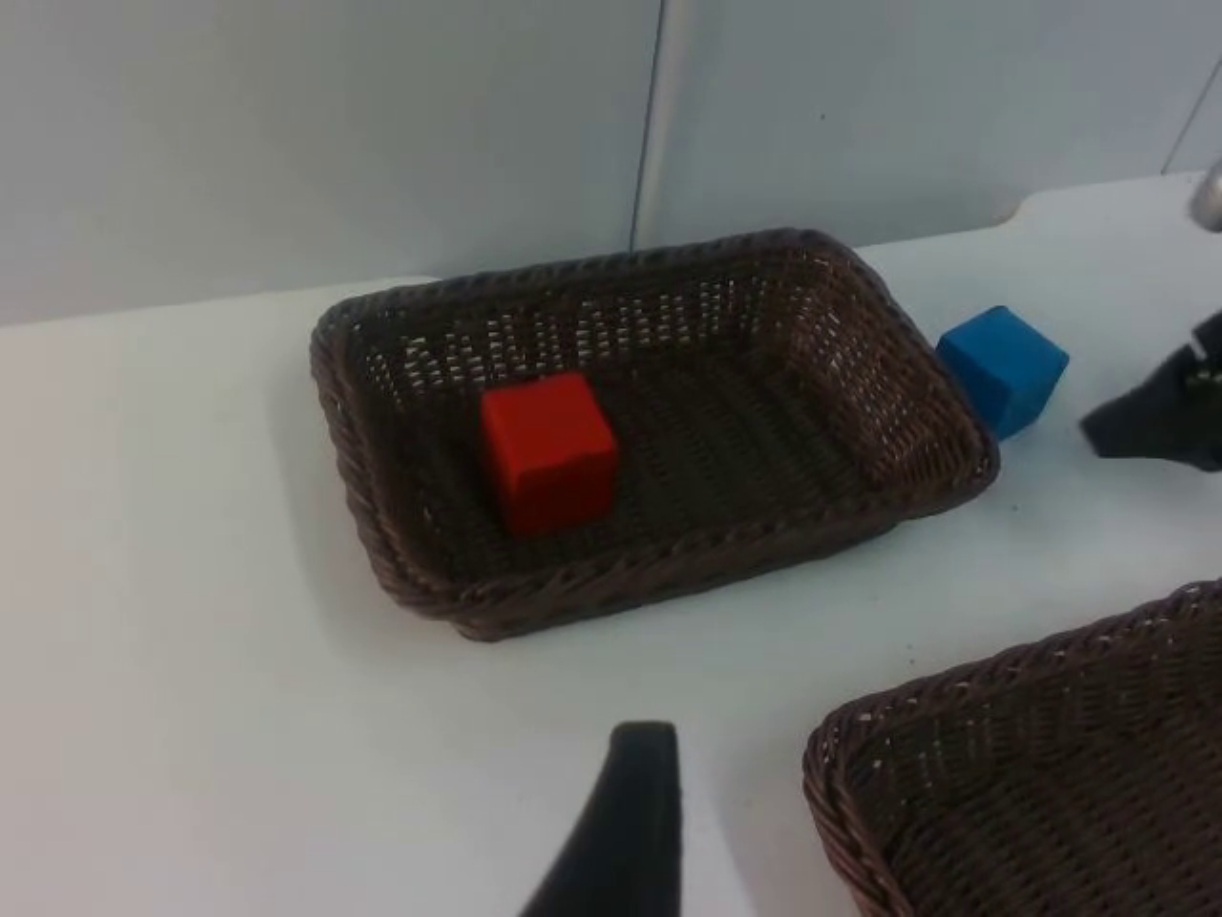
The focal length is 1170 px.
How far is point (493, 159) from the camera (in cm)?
64.4
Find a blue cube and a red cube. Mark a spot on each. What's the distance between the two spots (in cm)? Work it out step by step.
Blue cube: at (1005, 369), depth: about 61.0 cm
Red cube: at (547, 447), depth: about 51.7 cm
Offset across the image: about 23.6 cm
Depth offset = 61.0 - 51.7 = 9.3 cm
Distance = sqrt(offset across the image^2 + depth offset^2) = sqrt(23.6^2 + 9.3^2) = 25.4 cm
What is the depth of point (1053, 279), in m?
0.746
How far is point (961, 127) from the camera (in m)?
0.738
